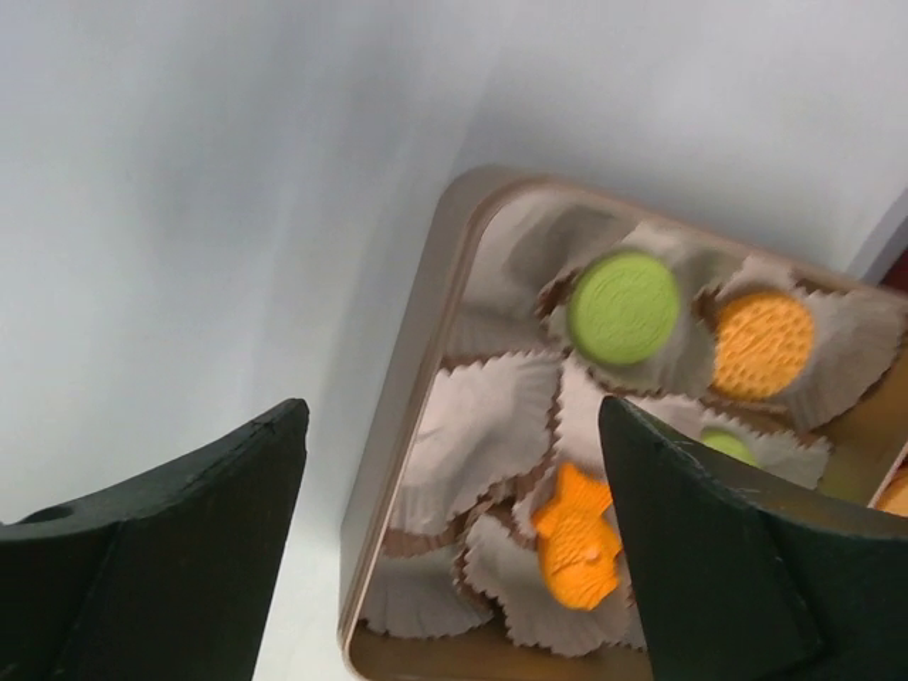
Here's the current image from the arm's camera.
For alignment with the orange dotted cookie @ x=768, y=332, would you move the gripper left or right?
The orange dotted cookie @ x=768, y=332? right.

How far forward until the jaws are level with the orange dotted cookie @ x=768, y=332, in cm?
6.5 centimeters more.

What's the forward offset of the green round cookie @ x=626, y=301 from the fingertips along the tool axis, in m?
0.066 meters along the approach axis.

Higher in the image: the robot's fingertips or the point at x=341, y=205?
The point at x=341, y=205 is higher in the image.

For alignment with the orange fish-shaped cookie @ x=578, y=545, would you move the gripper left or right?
The answer is right.

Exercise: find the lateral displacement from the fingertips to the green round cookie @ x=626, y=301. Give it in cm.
Looks like 6.6 centimeters to the right.

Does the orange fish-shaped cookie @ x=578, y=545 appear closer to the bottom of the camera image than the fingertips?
Yes.

